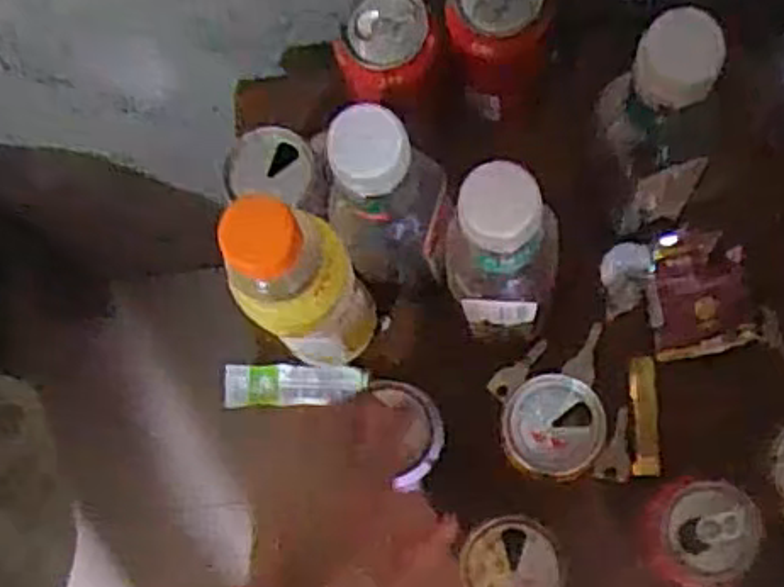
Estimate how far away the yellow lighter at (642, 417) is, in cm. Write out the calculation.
Edge pixels: (641, 356), (647, 477)
True span: about 8.2 cm
Apparent span = sqrt((647 - 641)^2 + (477 - 356)^2) = 121 px
Focal length: about 950 px
Depth = focal length * true span / apparent span = 950 * 8.2 / 121 = 64.4 cm
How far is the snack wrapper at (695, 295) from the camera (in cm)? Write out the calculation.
Edge pixels: (697, 229), (697, 358)
True span: about 8.5 cm
Apparent span = 358 - 229 = 129 px
Depth = focal length * true span / apparent span = 950 * 8.5 / 129 = 62.6 cm
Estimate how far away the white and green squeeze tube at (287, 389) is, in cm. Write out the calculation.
Edge pixels: (223, 387), (369, 384)
True span: about 10.0 cm
Apparent span = sqrt((369 - 223)^2 + (387 - 384)^2) = 146 px
Depth = focal length * true span / apparent span = 950 * 10.0 / 146 = 65.1 cm
